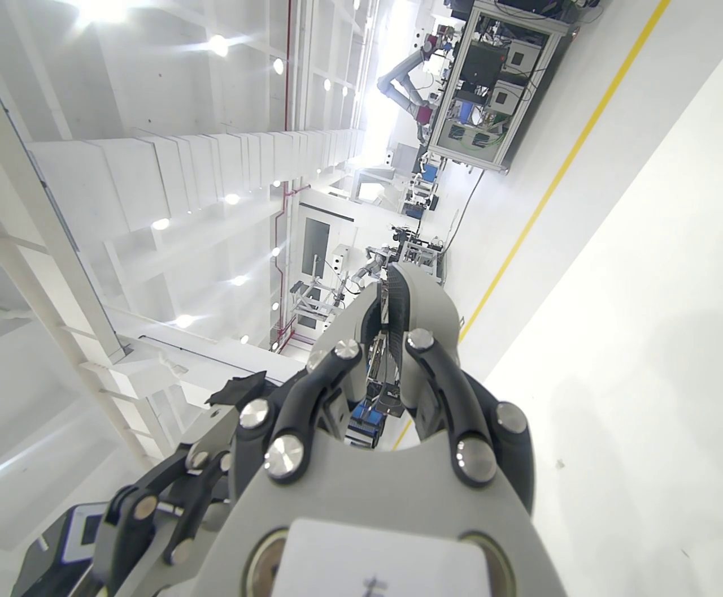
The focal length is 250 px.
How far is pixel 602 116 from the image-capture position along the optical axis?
1.472 metres

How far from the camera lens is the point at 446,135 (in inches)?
108.94

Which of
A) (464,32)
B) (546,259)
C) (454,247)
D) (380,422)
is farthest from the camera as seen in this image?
(380,422)

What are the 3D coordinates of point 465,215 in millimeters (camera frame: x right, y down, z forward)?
(1374, -1086, 4231)

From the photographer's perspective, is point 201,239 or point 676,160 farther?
point 201,239

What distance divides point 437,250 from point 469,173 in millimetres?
1635

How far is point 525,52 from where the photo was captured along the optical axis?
2.272m

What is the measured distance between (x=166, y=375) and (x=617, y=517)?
7.543 m

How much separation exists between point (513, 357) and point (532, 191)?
2.122 m

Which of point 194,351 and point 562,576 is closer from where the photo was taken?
point 562,576

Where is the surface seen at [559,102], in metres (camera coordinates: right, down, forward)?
(1.459, -1.473, 2.091)

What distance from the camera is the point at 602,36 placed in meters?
1.726

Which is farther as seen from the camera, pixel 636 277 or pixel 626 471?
pixel 636 277

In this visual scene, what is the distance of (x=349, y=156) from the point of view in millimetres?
8921

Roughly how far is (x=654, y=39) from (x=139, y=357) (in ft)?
26.586

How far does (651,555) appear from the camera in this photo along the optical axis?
16.9 centimetres

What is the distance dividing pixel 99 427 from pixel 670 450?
8944 millimetres

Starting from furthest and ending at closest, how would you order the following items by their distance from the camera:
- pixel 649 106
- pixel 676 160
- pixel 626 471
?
1. pixel 649 106
2. pixel 676 160
3. pixel 626 471

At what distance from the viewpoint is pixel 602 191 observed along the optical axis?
128.8cm

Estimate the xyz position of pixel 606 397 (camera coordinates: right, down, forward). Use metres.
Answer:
(0.212, 0.112, 0.239)

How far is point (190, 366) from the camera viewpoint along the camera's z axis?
18.628 feet

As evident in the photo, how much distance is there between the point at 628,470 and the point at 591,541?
72 millimetres

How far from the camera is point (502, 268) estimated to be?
2.170 metres
